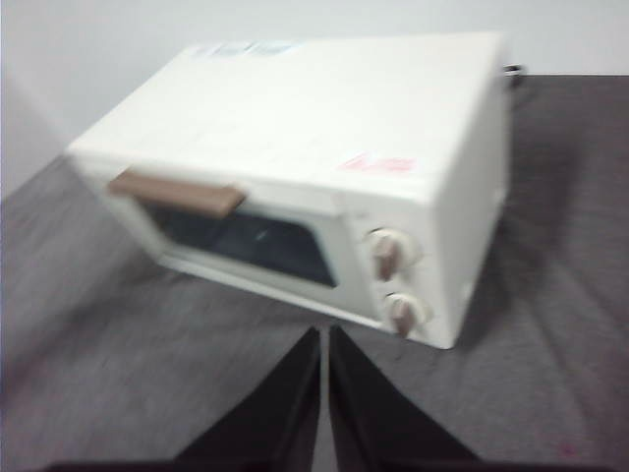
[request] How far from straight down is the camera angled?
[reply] Around 46°
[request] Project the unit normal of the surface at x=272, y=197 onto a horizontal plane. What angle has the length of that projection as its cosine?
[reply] Around 6°
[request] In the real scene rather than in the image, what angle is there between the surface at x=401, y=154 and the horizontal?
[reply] Around 1°
